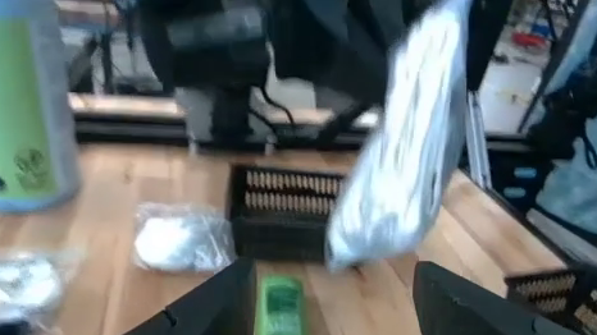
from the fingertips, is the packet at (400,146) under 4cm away No
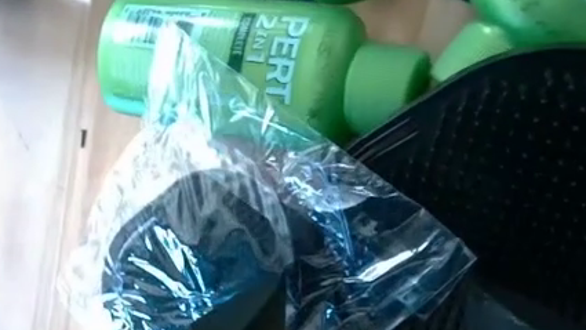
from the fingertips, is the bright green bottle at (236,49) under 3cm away No
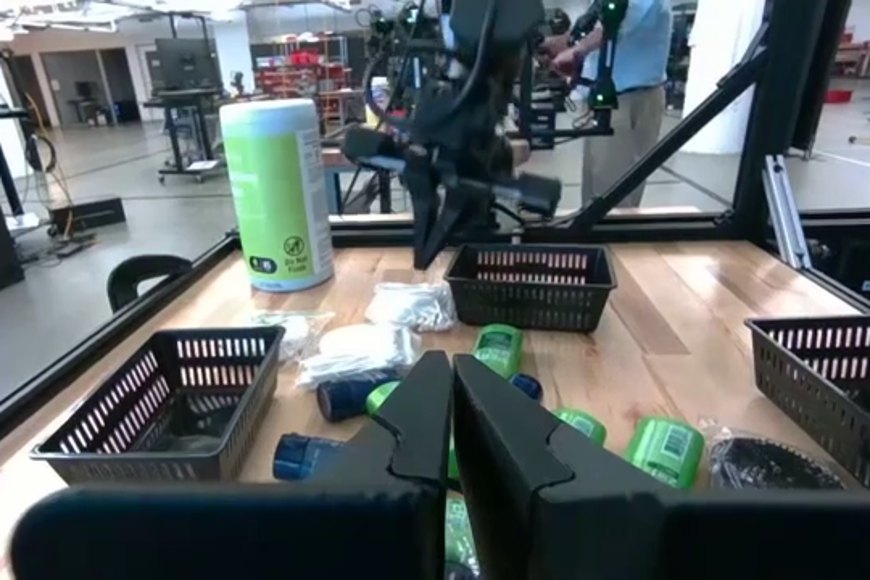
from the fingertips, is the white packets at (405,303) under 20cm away No
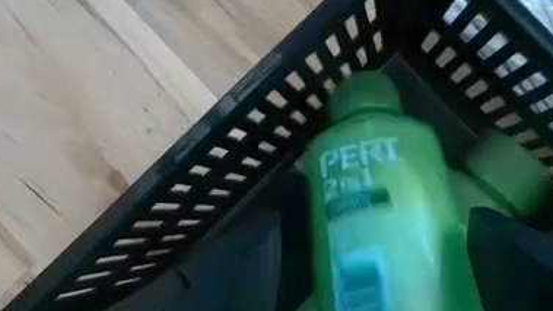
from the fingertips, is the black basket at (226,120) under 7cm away Yes
